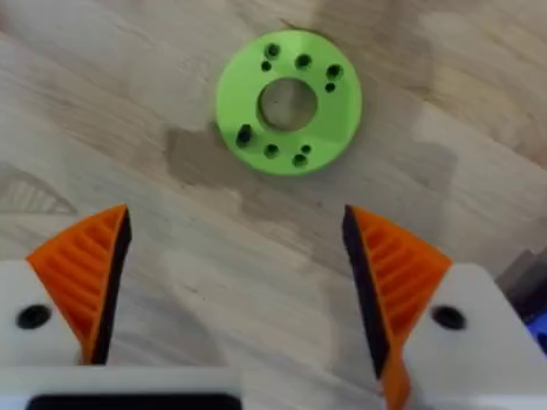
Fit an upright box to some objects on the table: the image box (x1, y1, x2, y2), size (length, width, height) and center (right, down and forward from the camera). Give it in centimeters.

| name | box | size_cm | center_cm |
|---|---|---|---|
| green plastic ring | [217, 30, 362, 176] | [8.5, 8.4, 2.1] | [0.9, -6.4, 27.0] |

